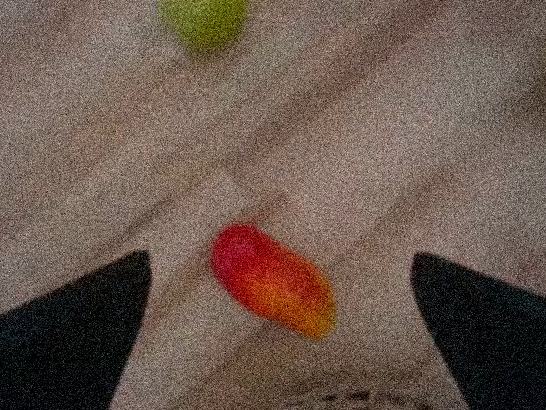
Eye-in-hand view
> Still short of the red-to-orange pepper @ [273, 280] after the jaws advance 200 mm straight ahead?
no
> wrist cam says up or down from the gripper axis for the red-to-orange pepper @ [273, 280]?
down
